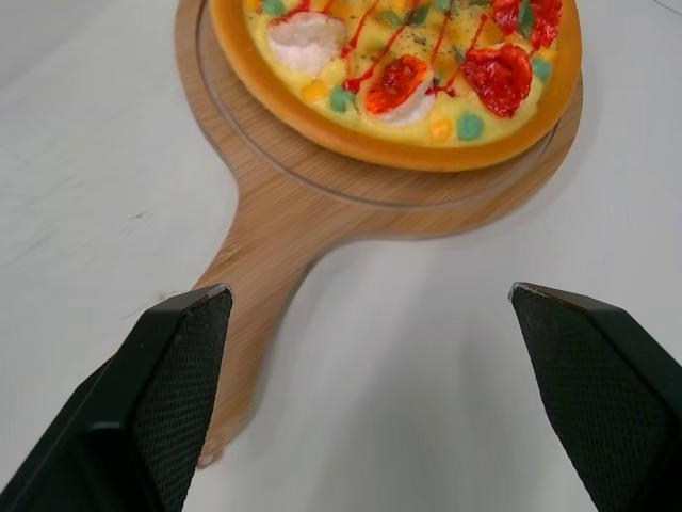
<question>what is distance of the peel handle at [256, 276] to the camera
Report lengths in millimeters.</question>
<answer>Its depth is about 145 millimeters.</answer>
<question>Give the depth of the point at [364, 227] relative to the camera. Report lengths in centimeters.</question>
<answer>Roughly 16 centimeters.</answer>
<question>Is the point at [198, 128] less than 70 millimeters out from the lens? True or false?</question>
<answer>False.</answer>
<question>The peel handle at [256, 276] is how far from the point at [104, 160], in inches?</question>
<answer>About 3 inches.</answer>
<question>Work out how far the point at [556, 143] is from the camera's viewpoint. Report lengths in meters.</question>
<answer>0.18 meters.</answer>
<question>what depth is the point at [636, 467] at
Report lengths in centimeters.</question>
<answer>Estimated at 6 centimeters.</answer>
